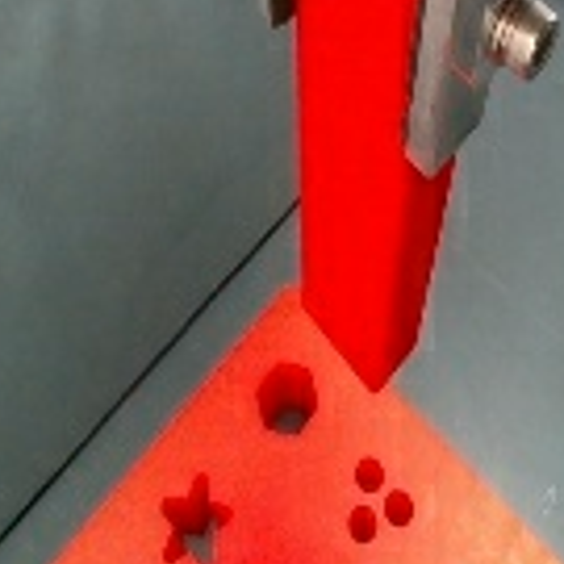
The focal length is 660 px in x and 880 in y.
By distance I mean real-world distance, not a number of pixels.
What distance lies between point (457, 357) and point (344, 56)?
0.316 metres

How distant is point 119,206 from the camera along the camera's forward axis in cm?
43.1

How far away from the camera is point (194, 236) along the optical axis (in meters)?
0.459

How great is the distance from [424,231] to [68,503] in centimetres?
31.5

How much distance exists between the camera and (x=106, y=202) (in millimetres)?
426

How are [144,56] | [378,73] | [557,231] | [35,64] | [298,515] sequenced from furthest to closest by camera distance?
[557,231] > [144,56] > [35,64] > [298,515] > [378,73]

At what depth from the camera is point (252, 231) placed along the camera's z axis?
1.580 ft

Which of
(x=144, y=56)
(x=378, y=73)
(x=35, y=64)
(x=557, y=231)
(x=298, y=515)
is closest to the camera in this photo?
(x=378, y=73)

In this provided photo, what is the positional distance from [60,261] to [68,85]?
0.082m

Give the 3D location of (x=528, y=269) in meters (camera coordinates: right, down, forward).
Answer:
(0.179, -0.007, 0.468)

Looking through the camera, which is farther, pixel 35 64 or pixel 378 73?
pixel 35 64

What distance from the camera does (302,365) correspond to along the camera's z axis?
1.294 feet

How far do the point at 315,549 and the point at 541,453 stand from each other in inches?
6.30

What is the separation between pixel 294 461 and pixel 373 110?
0.781ft

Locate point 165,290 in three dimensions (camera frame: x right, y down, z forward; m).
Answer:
(-0.078, 0.003, 0.451)

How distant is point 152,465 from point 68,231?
12.4 cm

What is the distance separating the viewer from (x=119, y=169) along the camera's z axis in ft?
1.408

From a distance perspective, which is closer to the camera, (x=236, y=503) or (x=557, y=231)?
(x=236, y=503)

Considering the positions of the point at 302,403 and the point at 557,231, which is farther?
the point at 557,231

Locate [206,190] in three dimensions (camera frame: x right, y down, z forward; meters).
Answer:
(-0.052, -0.049, 0.460)

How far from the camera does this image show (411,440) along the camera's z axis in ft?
1.216

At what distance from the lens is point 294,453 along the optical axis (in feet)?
1.223

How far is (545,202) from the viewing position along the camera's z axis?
490 mm
